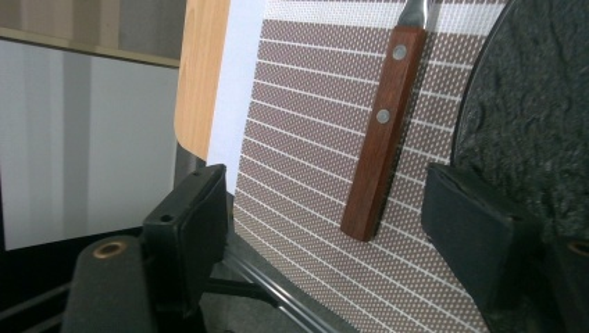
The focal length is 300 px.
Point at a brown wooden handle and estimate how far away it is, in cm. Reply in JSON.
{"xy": [379, 131], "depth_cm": 13.4}
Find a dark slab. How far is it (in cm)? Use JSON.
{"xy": [528, 104], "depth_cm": 9.2}
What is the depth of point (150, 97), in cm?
113.4
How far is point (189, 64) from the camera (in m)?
0.283
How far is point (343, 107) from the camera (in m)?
0.158
